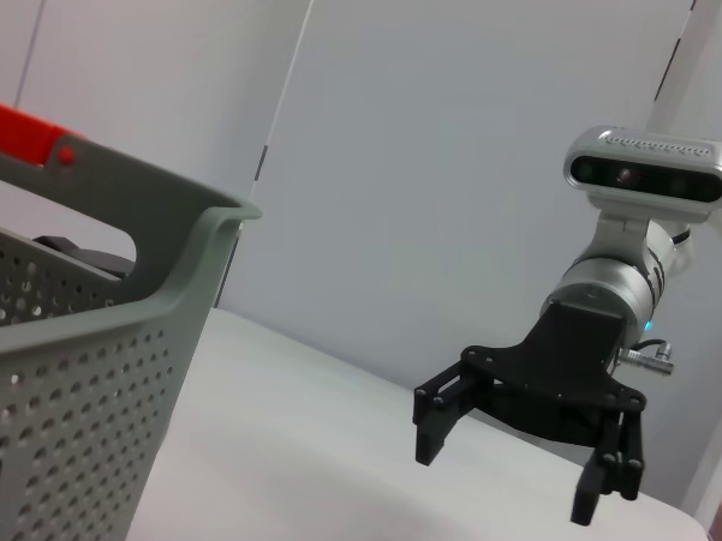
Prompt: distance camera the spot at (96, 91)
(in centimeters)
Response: Looks like 58.5 cm.

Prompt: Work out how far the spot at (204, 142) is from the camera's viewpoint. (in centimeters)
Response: I'd say 75.1 cm.

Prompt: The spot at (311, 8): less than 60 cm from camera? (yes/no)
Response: No

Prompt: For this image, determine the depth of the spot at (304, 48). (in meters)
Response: Depth: 0.845 m.

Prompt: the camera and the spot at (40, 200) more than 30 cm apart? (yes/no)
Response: Yes

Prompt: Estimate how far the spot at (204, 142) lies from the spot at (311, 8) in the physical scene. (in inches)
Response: Looks like 8.5 in.

